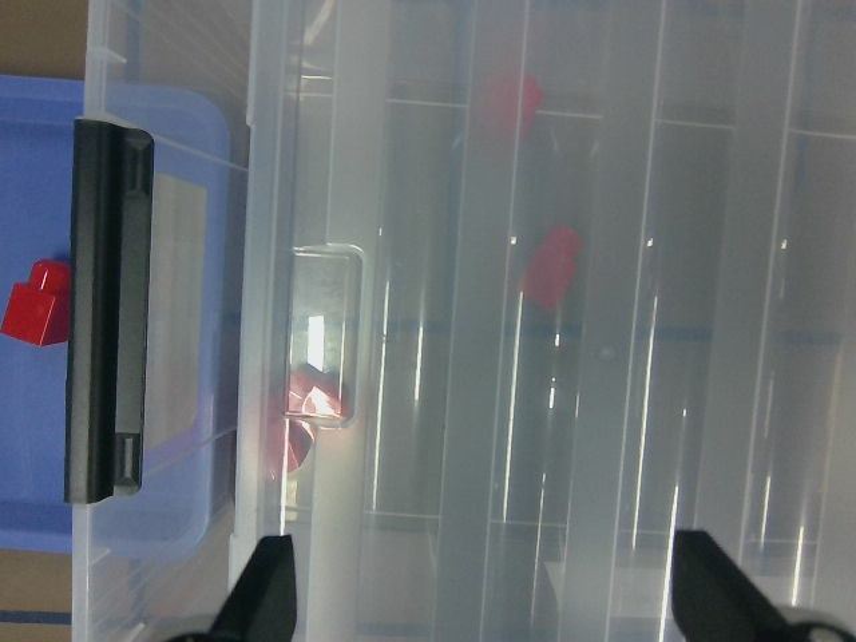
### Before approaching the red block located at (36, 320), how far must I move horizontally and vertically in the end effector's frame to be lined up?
Left by 0.291 m, up by 0.028 m

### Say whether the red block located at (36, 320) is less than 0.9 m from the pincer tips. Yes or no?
Yes

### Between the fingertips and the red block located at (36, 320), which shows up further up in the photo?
The red block located at (36, 320)

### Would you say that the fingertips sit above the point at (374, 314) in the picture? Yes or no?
No

